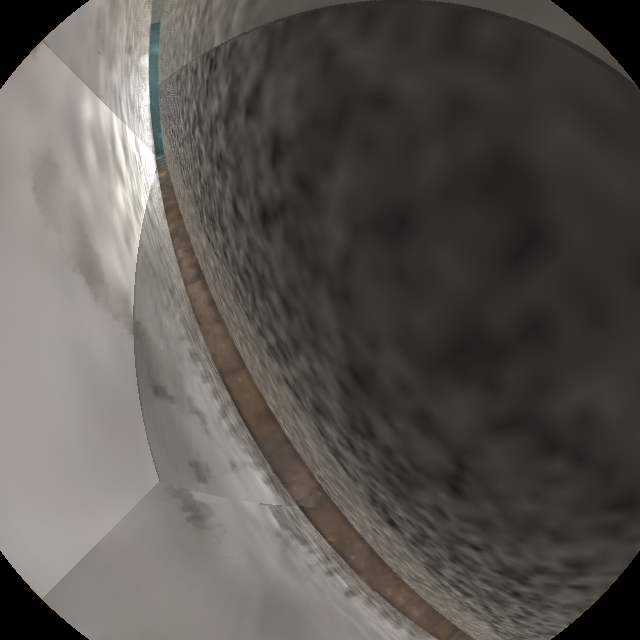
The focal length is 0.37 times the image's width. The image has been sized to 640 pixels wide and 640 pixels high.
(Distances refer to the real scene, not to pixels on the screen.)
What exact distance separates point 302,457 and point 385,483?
1026 millimetres

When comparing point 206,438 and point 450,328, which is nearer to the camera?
point 450,328

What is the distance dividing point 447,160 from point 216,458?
317mm

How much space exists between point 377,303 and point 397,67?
0.187 meters

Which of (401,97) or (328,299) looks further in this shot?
(328,299)

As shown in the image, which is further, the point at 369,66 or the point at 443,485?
the point at 443,485

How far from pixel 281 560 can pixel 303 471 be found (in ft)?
4.214

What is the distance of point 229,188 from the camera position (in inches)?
16.64

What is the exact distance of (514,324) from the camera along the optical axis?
4.08 inches

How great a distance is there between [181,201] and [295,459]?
2.294 metres

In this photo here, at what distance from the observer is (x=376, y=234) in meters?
0.170

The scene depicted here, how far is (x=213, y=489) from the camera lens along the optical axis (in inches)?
5.41

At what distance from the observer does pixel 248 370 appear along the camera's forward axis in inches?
59.65

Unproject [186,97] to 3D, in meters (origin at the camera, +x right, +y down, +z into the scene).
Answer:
(-0.505, -0.841, 0.510)

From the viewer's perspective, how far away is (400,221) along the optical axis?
0.481 feet

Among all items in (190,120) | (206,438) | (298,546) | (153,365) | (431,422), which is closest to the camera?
(153,365)

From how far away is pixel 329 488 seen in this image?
3.184ft

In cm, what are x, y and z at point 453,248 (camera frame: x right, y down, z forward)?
(8.0, -4.3, 12.2)

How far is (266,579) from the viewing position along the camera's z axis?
3.37 inches

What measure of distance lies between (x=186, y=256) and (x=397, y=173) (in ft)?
7.534

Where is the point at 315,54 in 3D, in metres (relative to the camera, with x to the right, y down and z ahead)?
(-0.004, -0.230, 0.112)

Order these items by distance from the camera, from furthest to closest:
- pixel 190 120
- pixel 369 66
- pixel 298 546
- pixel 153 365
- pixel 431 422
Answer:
pixel 190 120 → pixel 298 546 → pixel 431 422 → pixel 153 365 → pixel 369 66

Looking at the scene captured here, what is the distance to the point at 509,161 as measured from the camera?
70 mm
